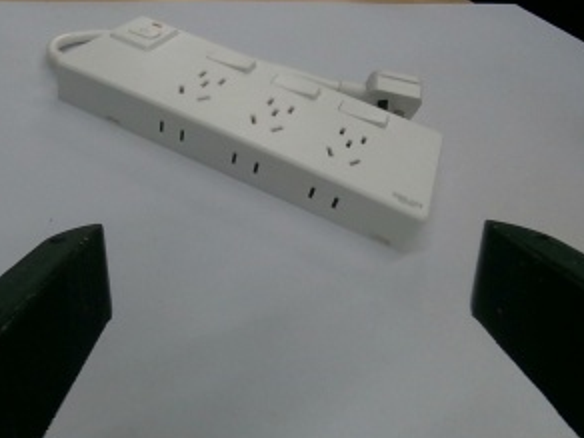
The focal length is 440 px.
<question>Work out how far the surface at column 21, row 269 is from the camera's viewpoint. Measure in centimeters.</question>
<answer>7.2 centimeters or so.</answer>
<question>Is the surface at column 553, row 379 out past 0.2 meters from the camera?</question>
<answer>no</answer>
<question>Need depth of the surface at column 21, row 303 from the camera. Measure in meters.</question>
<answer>Its depth is about 0.062 meters.</answer>
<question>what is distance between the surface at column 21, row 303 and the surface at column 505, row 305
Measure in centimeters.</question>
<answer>Estimated: 9.0 centimeters.</answer>
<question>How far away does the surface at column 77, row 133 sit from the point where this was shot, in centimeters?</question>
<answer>It's about 22.5 centimeters away.</answer>
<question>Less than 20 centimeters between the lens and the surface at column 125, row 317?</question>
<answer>yes</answer>
